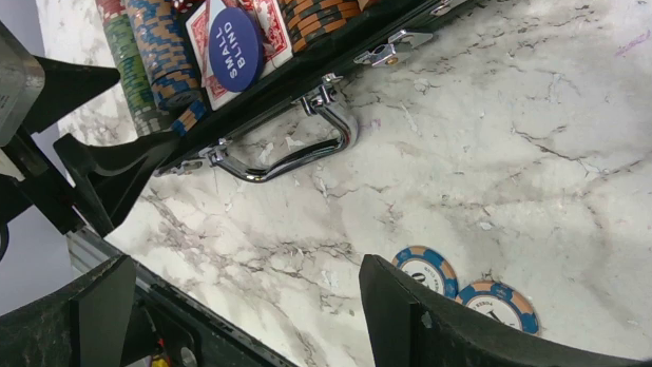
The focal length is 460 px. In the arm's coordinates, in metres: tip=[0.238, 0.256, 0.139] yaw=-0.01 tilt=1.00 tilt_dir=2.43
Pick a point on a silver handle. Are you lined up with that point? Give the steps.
Silver handle: at (320, 102)
Going straight down, the gripper lands at: (449, 195)
Error right in the picture: about -0.058 m
Error up in the picture: about 0.043 m
Picture right, in the arm's axes = (cos(yaw), sin(yaw)) = (cos(-0.01), sin(-0.01)) = (1.000, -0.010)
Picture up, in the arm's axes = (-sin(yaw), cos(yaw)) = (0.010, 1.000)
Move = error right * picture right + error up * picture up = -0.058 * (1.000, -0.010) + 0.043 * (0.010, 1.000) = (-0.058, 0.044) m
Target = tip + move = (0.238, 0.256) + (-0.058, 0.044) = (0.180, 0.300) m
Length of the move = sqrt((-0.058)^2 + 0.044^2) = 0.073 m
Lined up (within 0.02 m)? 0.073 >= 0.02, so no
